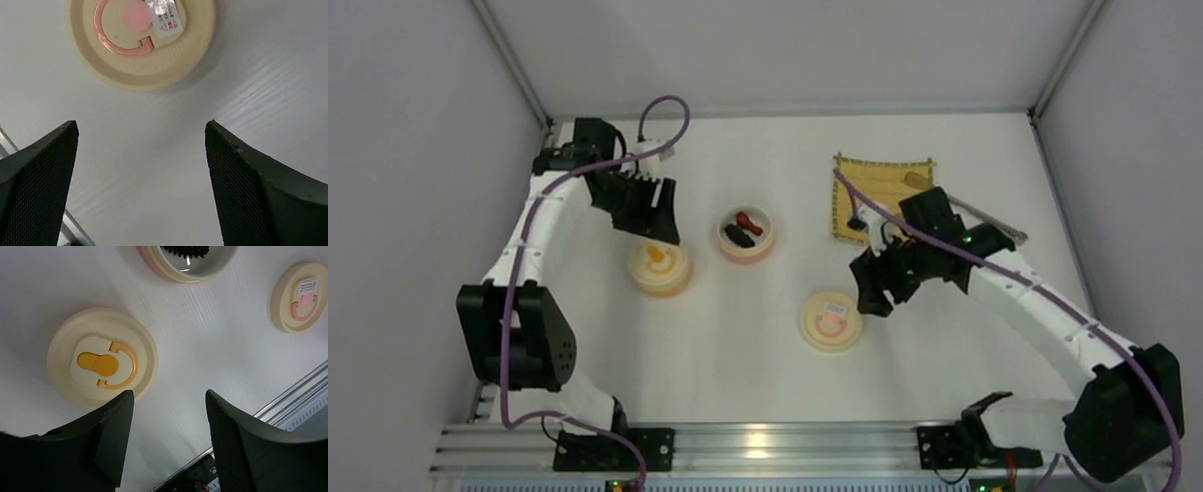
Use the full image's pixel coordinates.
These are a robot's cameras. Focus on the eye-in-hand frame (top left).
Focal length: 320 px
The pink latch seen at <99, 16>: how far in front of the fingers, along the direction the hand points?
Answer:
About 11.4 cm, forward only.
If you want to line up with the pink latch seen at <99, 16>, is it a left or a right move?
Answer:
Confirmed: left.
